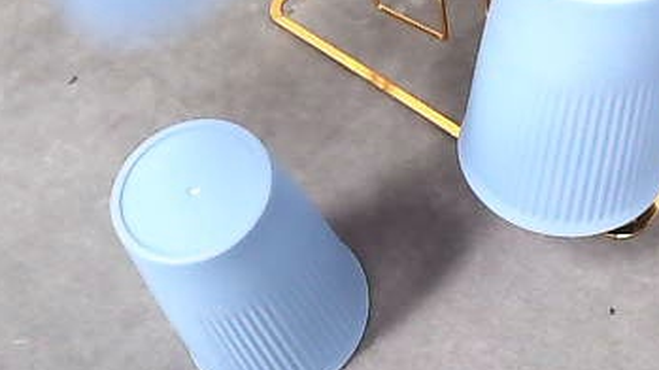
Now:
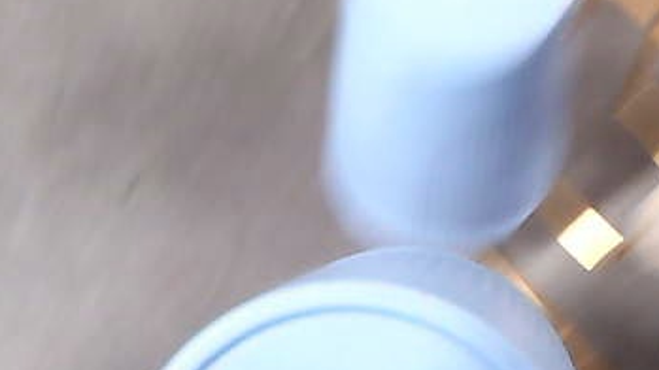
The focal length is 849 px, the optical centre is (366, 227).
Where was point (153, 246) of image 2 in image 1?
[95, 111]
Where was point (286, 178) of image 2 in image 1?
[193, 47]
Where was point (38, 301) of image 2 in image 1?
[8, 164]
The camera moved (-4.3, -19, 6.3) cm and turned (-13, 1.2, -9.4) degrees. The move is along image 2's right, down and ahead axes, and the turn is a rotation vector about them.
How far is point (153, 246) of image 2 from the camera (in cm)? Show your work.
Match in image 1: (95, 111)
Lens distortion: small
Corrected for the turn = (95, 111) rotated by (13, -1.2, 9.4) degrees = (97, -145)
Parallax in y = -145 - 246 = -391 px
Pixels from centre = -145 - 227 = -372 px
Depth = (focal length · move down - pixels from centre · move ahead) / parallax = (849 · (-19) - (-372) · 6.3) / (-391) = (-16131 - (-2343.6)) / (-391) = -13787.4 / (-391) = 35.3 cm
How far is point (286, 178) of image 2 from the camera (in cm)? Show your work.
Match in image 1: (193, 47)
Lens distortion: small
Corrected for the turn = (193, 47) rotated by (13, -1.2, 9.4) degrees = (210, -200)
Parallax in y = -200 - 178 = -378 px
Pixels from centre = -200 - 227 = -427 px
Depth = (focal length · move down - pixels from centre · move ahead) / parallax = (849 · (-19) - (-427) · 6.3) / (-378) = (-16131 - (-2690.1)) / (-378) = -13440.9 / (-378) = 35.6 cm
